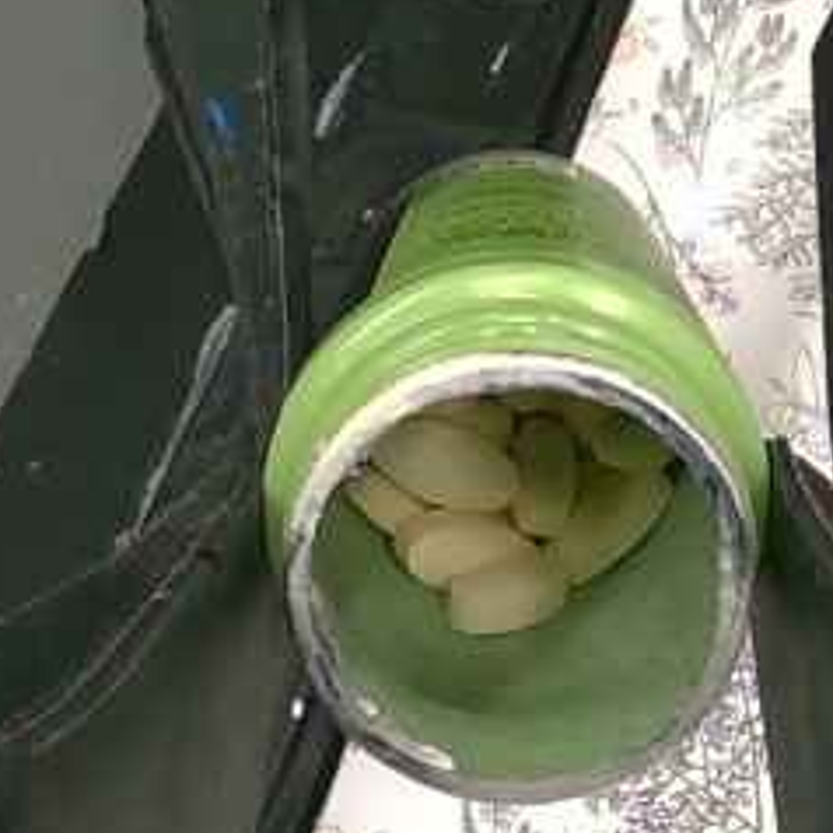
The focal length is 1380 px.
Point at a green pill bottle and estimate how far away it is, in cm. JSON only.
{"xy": [523, 278], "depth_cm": 12.5}
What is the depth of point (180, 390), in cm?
38.2
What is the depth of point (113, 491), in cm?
37.1
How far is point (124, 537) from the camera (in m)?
0.361
